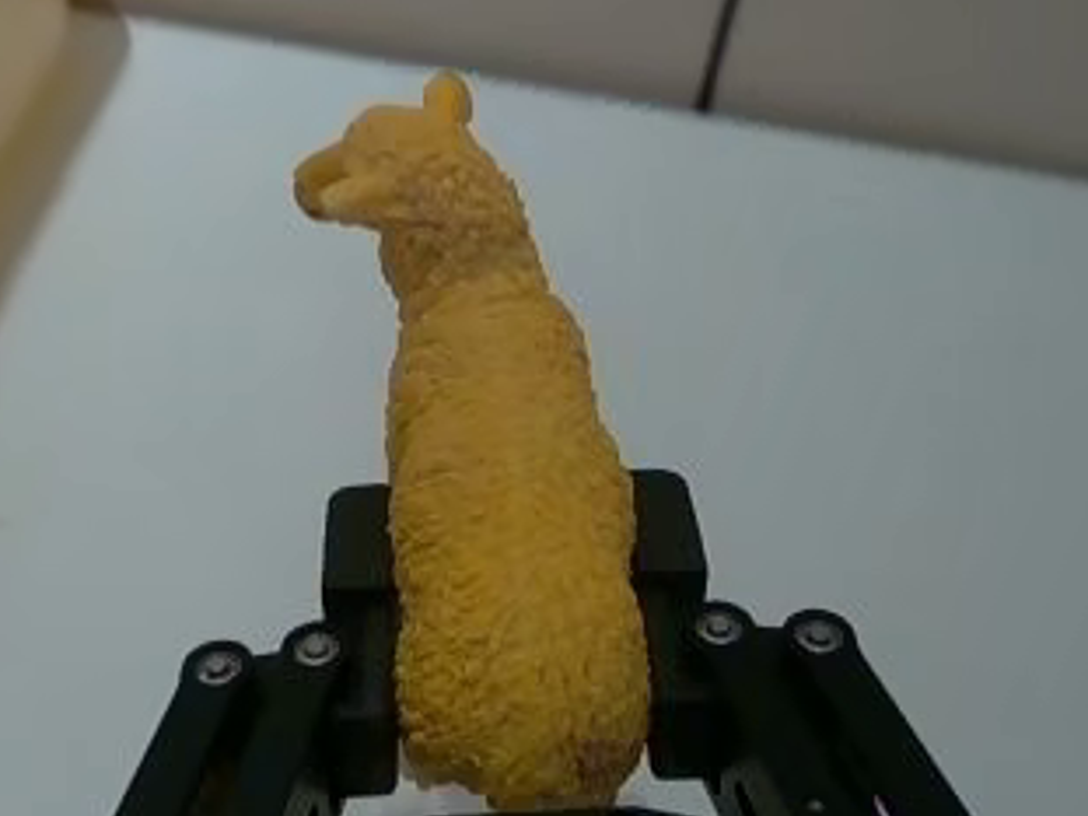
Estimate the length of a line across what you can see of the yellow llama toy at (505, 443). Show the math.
True size ≈ 2.6 cm
Edge pixels: (391, 465), (604, 424)
Size in pixels = √((604 - 391)² + (465 - 424)²) = 217 px
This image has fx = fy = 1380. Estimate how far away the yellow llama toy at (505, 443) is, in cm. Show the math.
Depth = focal length × true size / size in pixels = 1380 × 2.6 / 217 = 16.5 cm
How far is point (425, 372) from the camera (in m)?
0.167
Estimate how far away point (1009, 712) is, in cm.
26.9
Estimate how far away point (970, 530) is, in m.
0.304
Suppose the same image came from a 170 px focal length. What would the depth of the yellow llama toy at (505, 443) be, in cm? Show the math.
Depth = focal length × true size / size in pixels = 170 × 2.6 / 217 = 2.0 cm
